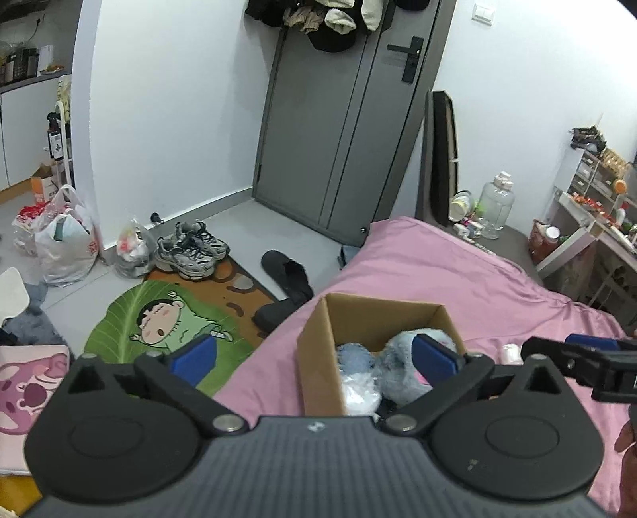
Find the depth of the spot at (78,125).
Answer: 71.4 cm
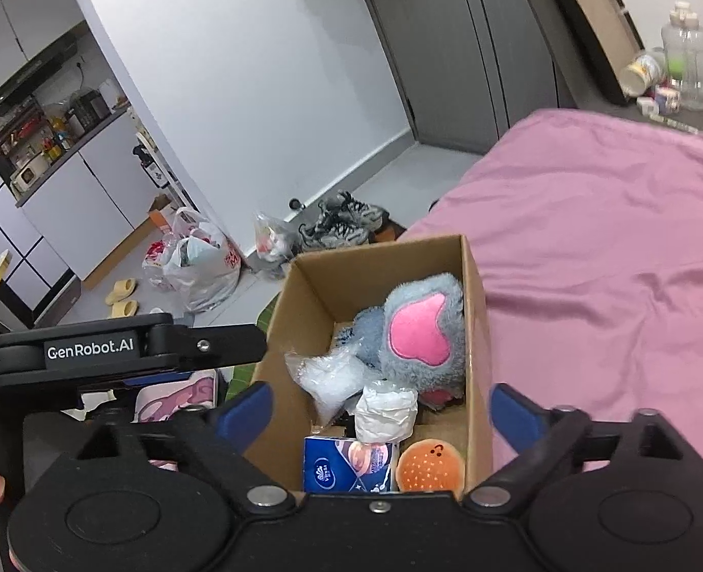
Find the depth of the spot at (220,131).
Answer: 114.0 cm
